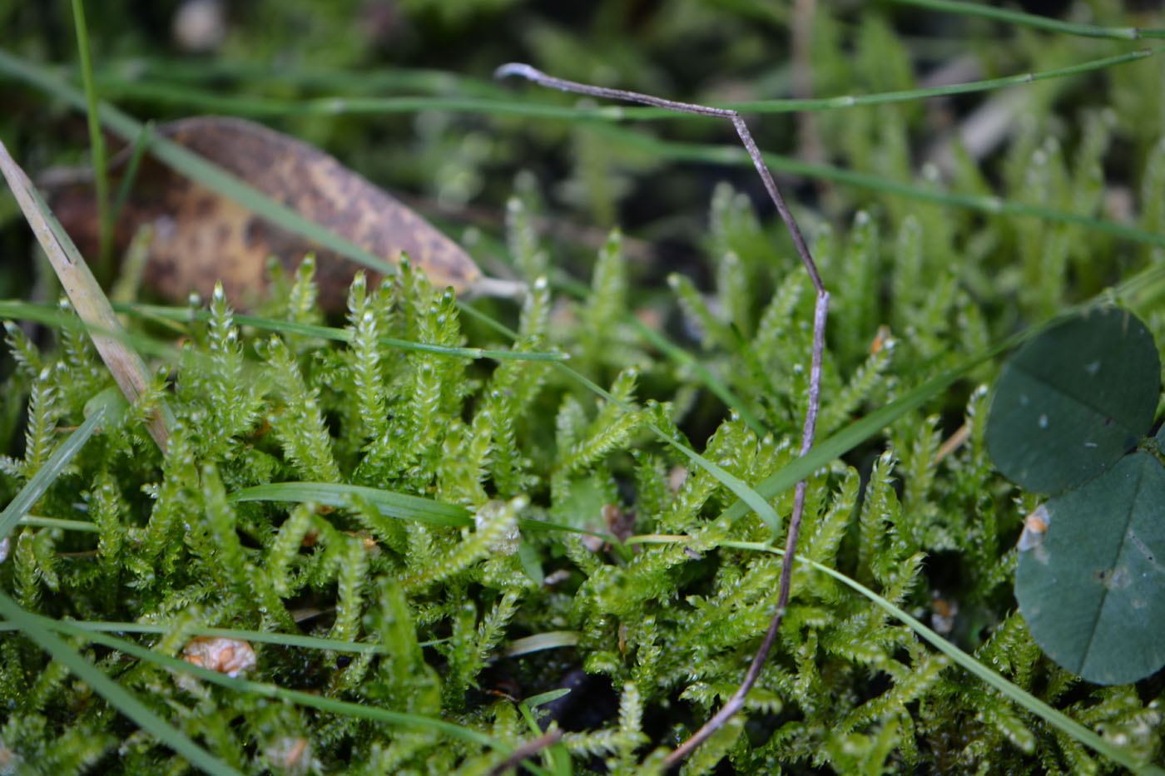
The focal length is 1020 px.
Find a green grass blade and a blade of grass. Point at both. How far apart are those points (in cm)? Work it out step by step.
Green grass blade: at (252, 688), depth: about 7.8 cm
Blade of grass: at (340, 332), depth: about 9.1 cm
Gap in the image plane: about 2.8 cm
Depth gap = 9.1 - 7.8 = 1.3 cm
Distance = sqrt(gap in the image plane^2 + depth gap^2) = sqrt(2.8^2 + 1.3^2) = 3.1 cm
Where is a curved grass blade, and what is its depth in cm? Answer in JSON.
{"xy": [384, 503], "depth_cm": 8.7}
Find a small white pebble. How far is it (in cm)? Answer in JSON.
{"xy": [220, 655], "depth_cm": 8.5}
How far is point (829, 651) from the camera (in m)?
0.09
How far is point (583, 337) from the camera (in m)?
0.11
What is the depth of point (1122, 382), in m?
0.09
